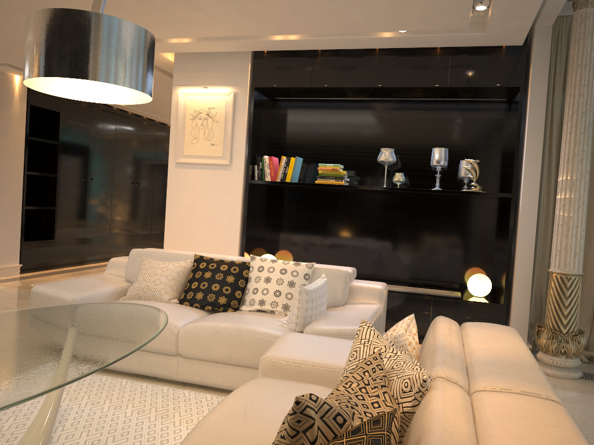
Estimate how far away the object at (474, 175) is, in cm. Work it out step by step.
Edge pixels: (471, 159), (474, 191)
Real size ≈ 29.1 cm
Apparent size = √((474 − 471)² + (191 − 159)²) = 32 px
Focal length ≈ 510 px
Depth = focal length × real size ÷ apparent size = 510 × 29.1 ÷ 32 = 463.8 cm
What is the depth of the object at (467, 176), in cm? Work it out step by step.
Edge pixels: (466, 159), (462, 190)
Real size ≈ 30.0 cm
Apparent size = √((466 − 462)² + (190 − 159)²) = 31 px
Depth = focal length × real size ÷ apparent size = 510 × 30.0 ÷ 31 = 493.5 cm
